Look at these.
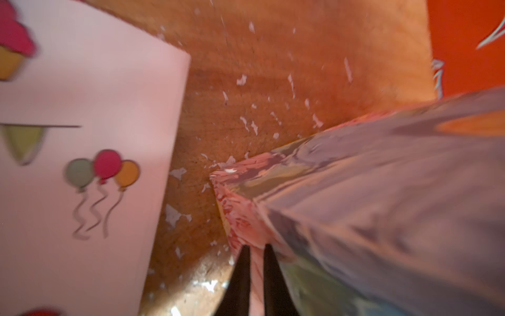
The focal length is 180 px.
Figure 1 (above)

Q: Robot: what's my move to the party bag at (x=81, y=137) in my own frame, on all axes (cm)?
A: left 7.3; up 6.0; forward 0.7
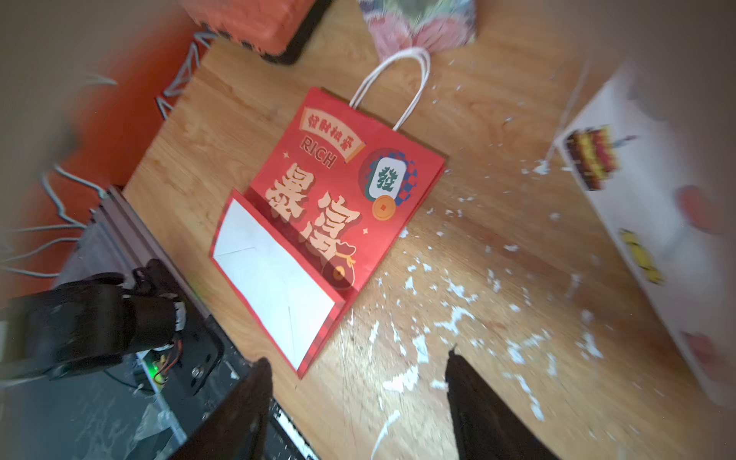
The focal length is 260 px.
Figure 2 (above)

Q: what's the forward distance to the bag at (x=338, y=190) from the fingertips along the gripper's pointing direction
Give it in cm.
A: 22.9
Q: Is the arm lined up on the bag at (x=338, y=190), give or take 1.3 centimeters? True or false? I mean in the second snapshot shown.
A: false
